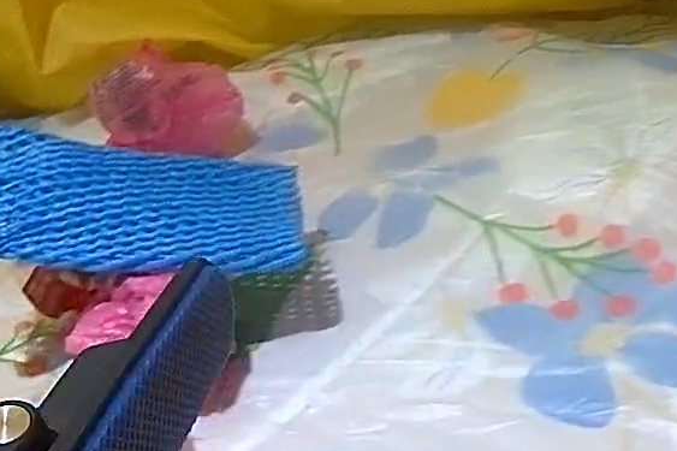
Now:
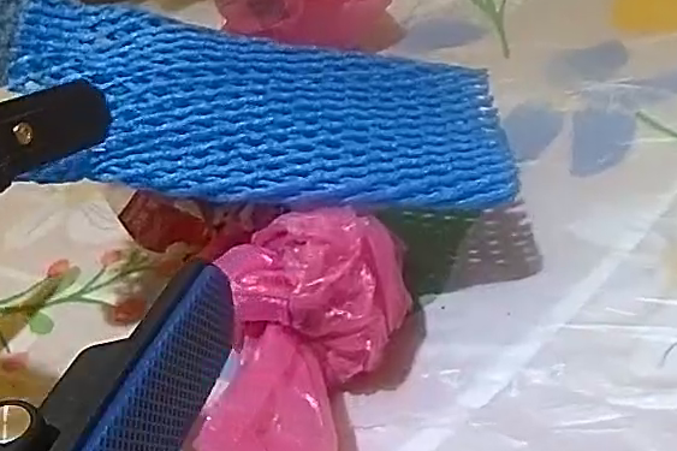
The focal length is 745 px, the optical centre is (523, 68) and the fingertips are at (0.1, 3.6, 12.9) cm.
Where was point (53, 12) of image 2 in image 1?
out of view
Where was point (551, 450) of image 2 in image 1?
out of view
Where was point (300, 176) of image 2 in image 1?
[145, 250]
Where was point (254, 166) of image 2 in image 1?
[113, 244]
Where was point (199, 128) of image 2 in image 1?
[73, 217]
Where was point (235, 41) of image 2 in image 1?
[103, 151]
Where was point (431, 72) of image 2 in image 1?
[253, 170]
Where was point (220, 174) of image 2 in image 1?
[89, 251]
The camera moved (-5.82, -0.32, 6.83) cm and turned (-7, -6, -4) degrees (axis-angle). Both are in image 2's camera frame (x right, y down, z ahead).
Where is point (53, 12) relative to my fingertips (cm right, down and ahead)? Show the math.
Same point in image 1: out of view, so can't triangulate
Depth by eye ≈ 22.0 cm
Right of the camera ≈ -16.3 cm
Down from the camera ≈ -1.9 cm
Offset = (right, down, depth) - fingertips = (-16.3, -1.9, 22.0) - (0.1, 3.6, 12.9) = (-16.4, -5.5, 9.1) cm
If I closed now, would that point be between the fingertips? no
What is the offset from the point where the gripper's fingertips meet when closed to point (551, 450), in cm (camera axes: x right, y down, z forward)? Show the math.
Same point in image 1: out of view, so can't triangulate
Depth by eye ≈ 18.7 cm
Right of the camera ≈ 0.8 cm
Down from the camera ≈ 10.6 cm
Offset = (right, down, depth) - fingertips = (0.8, 10.6, 18.7) - (0.1, 3.6, 12.9) = (0.7, 7.0, 5.8) cm
If I closed now, would that point be between the fingertips? no
